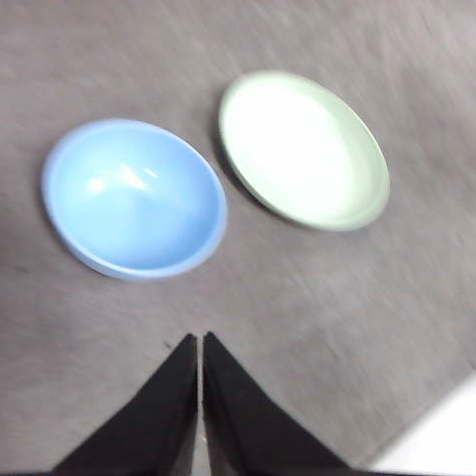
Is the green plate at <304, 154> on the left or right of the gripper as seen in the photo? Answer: Right
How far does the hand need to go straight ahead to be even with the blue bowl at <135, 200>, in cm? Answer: 27cm
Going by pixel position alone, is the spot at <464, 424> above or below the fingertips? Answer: Below
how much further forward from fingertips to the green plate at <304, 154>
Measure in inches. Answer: 16in
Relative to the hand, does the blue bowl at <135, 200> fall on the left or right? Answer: Left
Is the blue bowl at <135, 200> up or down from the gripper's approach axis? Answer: Down
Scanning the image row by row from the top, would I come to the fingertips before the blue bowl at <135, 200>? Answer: No
